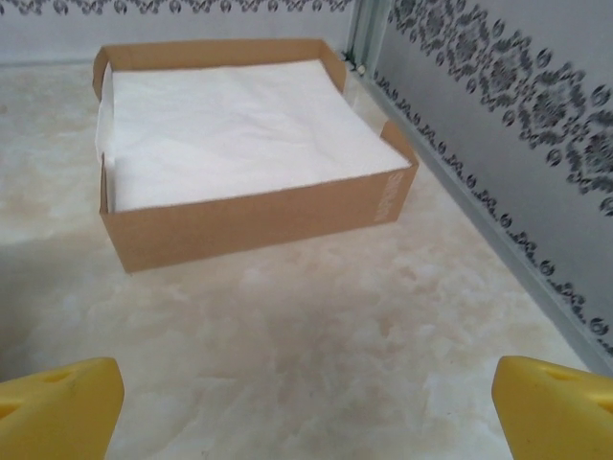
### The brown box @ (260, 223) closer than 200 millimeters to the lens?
No

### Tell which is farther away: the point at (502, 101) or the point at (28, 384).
The point at (502, 101)

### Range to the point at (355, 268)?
268 millimeters

